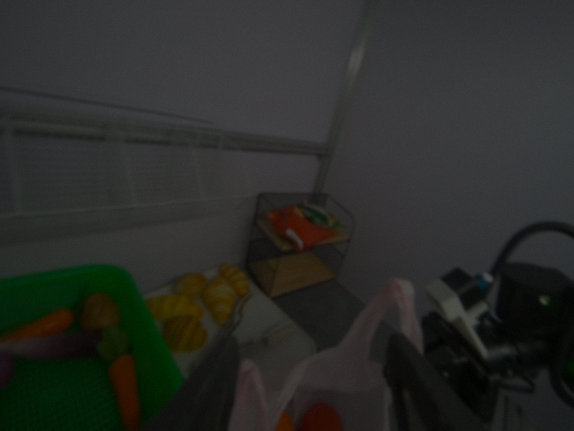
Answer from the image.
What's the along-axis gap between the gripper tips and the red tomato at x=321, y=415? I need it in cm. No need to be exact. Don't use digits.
seventeen centimetres
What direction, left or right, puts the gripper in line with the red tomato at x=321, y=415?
right
